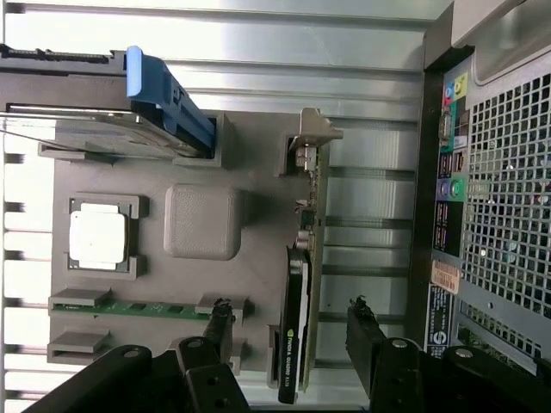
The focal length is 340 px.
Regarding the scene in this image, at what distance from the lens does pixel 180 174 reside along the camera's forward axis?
0.873ft

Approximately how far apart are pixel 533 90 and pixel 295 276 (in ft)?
0.50

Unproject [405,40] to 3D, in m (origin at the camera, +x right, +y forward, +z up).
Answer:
(0.103, 0.265, 0.135)

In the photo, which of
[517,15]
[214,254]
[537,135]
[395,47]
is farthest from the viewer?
[395,47]

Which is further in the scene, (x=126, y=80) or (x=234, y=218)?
(x=234, y=218)

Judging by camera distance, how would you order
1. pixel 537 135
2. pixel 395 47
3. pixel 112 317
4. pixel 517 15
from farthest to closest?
1. pixel 395 47
2. pixel 112 317
3. pixel 517 15
4. pixel 537 135

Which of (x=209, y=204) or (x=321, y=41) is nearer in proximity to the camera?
(x=209, y=204)

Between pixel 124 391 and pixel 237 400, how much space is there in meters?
0.03

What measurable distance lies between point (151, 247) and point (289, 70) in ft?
0.59

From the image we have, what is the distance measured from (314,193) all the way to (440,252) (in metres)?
0.11

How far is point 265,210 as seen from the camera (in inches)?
10.50

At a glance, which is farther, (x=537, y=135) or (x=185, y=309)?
(x=185, y=309)

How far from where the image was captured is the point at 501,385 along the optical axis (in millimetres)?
81

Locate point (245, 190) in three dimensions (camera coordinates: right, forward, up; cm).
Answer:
(-2.3, 26.6, 1.6)

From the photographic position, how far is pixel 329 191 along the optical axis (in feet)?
0.90

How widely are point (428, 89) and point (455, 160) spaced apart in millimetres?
61

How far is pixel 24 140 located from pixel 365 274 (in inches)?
11.81

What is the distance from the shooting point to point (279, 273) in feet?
0.88

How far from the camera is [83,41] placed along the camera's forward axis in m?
0.27

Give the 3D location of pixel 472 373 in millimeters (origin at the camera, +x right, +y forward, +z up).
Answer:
(52, 88, -43)

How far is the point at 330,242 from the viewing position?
0.902ft

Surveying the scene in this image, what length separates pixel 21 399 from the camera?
287 millimetres

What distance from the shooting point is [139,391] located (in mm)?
92
